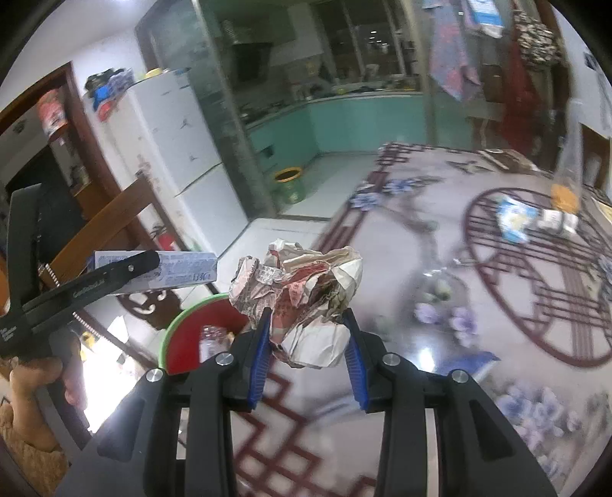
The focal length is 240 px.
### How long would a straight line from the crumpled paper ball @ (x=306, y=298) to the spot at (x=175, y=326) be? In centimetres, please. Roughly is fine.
44 cm

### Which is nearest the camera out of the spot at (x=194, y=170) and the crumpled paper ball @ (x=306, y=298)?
The crumpled paper ball @ (x=306, y=298)

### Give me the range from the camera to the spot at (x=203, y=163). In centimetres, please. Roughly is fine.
147 cm

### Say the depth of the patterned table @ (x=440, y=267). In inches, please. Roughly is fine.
11 in

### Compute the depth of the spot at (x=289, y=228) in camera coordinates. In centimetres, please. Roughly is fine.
180 cm

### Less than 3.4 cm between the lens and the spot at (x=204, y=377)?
No

